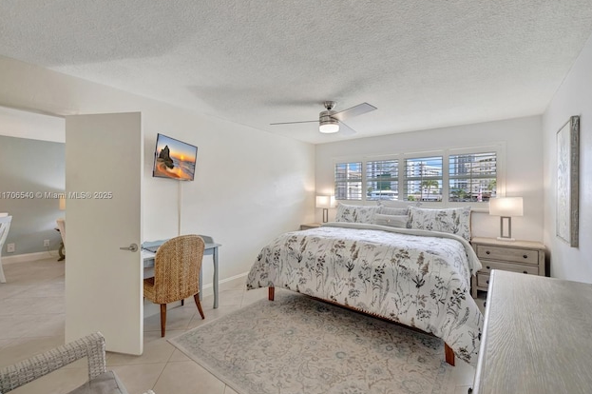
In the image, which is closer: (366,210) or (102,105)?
(102,105)

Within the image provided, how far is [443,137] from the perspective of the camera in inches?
168

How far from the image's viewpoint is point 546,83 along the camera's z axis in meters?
2.51

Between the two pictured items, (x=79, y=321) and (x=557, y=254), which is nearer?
(x=79, y=321)

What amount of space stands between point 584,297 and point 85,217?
316 cm

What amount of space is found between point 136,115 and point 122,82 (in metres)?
0.69

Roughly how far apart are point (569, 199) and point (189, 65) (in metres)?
3.25

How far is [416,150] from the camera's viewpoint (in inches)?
177

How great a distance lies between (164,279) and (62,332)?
114cm

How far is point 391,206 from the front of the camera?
422 centimetres

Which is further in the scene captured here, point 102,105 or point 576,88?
point 102,105

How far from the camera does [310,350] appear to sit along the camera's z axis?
223 cm

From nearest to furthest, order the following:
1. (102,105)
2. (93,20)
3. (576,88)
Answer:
(93,20) → (576,88) → (102,105)

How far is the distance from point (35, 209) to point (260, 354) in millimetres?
5502

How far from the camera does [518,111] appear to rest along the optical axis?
11.2 ft

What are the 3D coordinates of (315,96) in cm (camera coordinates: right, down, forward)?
(22, -109, 285)

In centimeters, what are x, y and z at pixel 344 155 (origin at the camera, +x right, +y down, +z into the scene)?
(97, -83, 529)

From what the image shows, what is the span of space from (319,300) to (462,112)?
3.03 meters

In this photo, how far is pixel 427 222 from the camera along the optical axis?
12.0ft

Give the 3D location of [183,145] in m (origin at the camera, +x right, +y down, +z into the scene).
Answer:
(-1.37, -0.63, 3.22)

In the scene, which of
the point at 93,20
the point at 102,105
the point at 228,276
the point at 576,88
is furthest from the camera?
the point at 228,276

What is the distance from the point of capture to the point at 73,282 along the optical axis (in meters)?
2.25

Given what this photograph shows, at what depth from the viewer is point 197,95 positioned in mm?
2856
